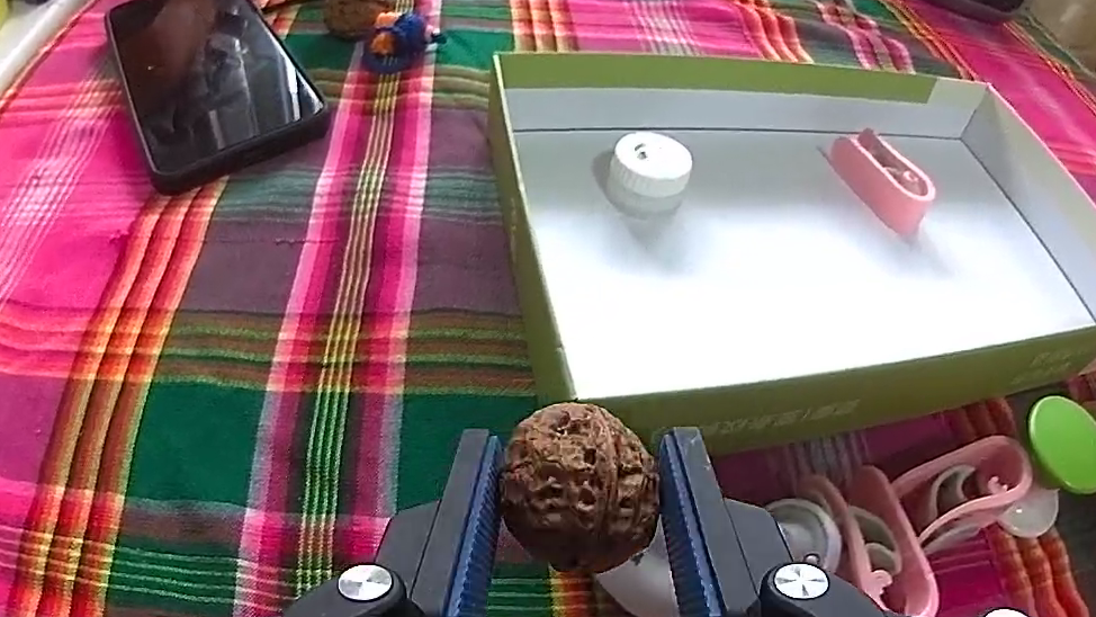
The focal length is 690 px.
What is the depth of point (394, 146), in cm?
25.3
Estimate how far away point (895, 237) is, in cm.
25.1
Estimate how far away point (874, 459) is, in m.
0.184
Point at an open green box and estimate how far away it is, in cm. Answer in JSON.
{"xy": [816, 396], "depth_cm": 16.4}
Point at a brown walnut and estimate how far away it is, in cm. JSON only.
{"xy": [575, 482], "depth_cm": 10.5}
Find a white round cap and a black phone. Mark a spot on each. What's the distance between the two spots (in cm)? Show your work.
White round cap: pixel (648, 173), depth ≈ 22.5 cm
Black phone: pixel (213, 77), depth ≈ 25.3 cm
Gap across the image ≈ 18.3 cm
Depth gap = 25.3 - 22.5 = 2.8 cm
Straight-line distance = √(gap across the image² + depth gap²) = √(18.3² + 2.8²) = 18.5 cm
